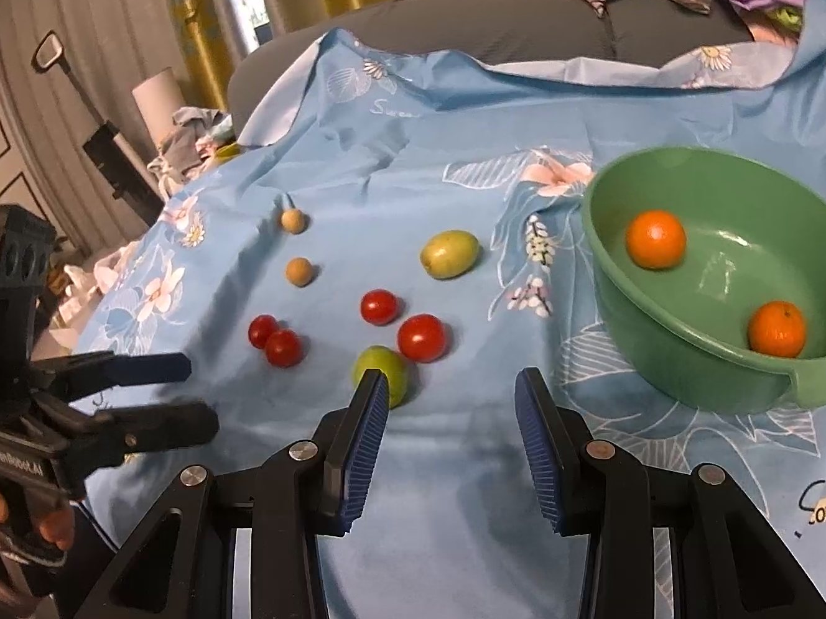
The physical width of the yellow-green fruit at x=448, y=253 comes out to 46 millimetres.
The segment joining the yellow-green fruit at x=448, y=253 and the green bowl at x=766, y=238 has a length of 262 millimetres.
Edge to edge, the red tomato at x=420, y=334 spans 32 millimetres.
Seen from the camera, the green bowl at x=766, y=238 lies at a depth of 234 millimetres.
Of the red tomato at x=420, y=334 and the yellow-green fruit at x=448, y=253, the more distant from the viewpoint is the yellow-green fruit.
